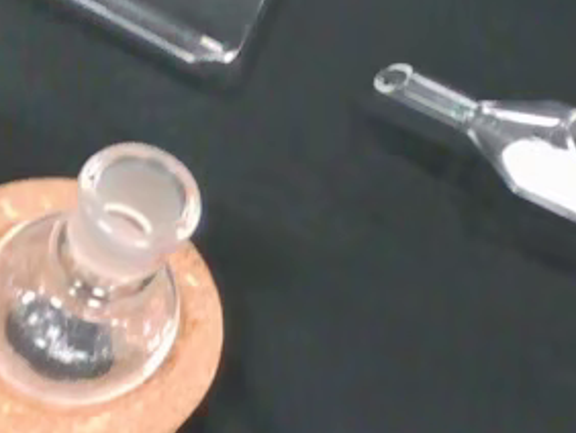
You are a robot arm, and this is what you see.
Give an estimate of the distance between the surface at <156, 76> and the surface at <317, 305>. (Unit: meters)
0.089 meters

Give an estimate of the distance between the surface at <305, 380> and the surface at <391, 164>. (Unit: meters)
0.088 meters

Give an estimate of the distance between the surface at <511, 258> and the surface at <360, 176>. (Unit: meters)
0.060 meters

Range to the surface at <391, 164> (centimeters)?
42.1 centimeters

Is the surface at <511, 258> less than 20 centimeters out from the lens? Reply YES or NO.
NO

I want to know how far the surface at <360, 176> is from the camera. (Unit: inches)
16.3 inches

